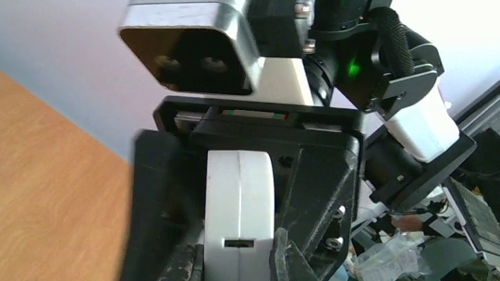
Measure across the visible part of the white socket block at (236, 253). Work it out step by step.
Real span ≈ 1.5 cm
Endpoints: (204, 253), (269, 255)
Apparent span = √((269 − 204)² + (255 − 253)²) = 65 px
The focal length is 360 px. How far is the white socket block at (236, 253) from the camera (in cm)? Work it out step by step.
Distance from the camera = focal length × real span ÷ apparent span = 360 × 1.5 ÷ 65 = 8.3 cm
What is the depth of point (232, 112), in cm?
16.9
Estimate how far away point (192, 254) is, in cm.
8.4
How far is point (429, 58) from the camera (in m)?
0.241
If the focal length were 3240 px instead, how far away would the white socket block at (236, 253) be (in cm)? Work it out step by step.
Distance from the camera = focal length × real span ÷ apparent span = 3240 × 1.5 ÷ 65 = 74.8 cm
